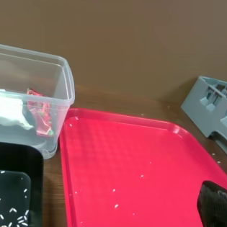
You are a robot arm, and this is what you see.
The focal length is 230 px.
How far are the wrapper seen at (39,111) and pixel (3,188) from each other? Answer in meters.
0.106 m.
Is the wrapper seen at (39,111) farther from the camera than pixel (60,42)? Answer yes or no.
No.
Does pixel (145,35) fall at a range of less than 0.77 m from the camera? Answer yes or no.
Yes.
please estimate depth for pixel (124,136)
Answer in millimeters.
469 mm.
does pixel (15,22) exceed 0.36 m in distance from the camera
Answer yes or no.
Yes.
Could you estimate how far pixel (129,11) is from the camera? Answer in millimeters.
554 mm.
